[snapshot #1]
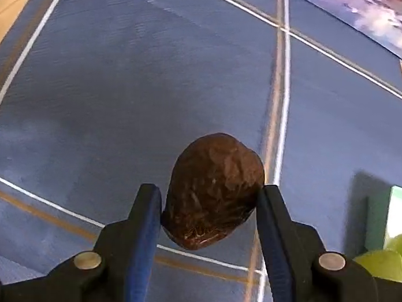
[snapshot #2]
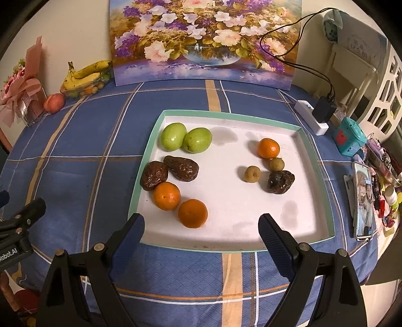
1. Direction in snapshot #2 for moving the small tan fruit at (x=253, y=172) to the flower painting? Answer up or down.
Up
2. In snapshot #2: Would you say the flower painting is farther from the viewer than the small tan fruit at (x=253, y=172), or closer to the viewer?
Farther
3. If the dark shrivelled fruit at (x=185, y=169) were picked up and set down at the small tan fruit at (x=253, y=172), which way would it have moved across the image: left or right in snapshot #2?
Right
